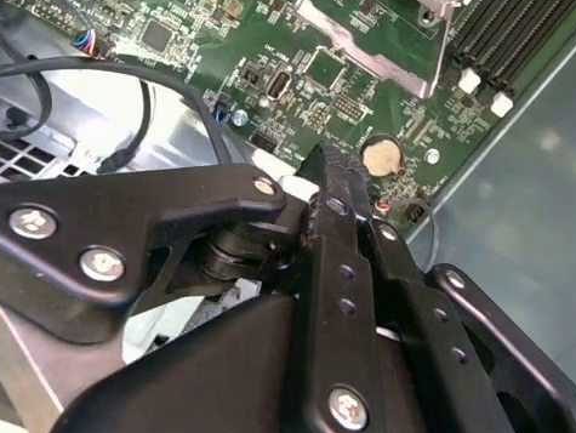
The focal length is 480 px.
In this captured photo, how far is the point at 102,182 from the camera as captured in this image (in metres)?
0.086

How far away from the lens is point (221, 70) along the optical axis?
0.746 feet

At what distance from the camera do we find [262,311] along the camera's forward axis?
0.270 ft

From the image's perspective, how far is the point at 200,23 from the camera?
0.711ft

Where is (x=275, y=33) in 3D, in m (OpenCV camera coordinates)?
(-0.006, -0.084, 0.219)

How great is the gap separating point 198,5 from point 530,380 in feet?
0.638

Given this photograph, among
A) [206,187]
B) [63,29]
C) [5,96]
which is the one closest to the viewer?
[206,187]

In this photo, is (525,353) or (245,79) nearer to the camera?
(525,353)

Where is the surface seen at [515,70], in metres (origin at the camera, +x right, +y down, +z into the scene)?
(0.109, -0.069, 0.224)

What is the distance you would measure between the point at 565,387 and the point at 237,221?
75mm

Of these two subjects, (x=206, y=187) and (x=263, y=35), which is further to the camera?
(x=263, y=35)

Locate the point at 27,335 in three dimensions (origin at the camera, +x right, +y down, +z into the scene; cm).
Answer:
(-3.5, 1.6, 6.6)

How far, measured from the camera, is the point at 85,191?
8.2cm

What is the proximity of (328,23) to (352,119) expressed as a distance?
0.048 m

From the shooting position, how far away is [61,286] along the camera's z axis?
0.211ft

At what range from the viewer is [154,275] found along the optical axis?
0.096m

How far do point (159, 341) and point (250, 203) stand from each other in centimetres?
12.4

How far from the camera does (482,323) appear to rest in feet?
0.352

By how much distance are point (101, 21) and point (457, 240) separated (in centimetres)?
19.4

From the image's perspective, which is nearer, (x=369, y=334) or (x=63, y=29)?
(x=369, y=334)

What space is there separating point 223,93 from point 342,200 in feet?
0.413

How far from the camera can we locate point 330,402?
62 millimetres

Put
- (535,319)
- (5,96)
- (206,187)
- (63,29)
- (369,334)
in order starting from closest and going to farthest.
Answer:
(369,334) → (206,187) → (535,319) → (63,29) → (5,96)
